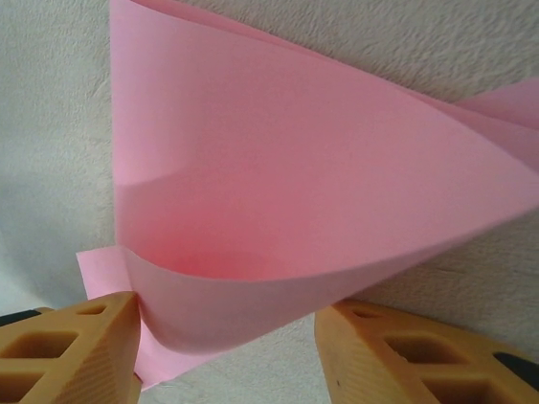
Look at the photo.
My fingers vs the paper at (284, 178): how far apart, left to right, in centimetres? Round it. right by 1
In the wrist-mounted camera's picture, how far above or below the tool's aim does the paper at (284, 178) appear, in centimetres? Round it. up by 4
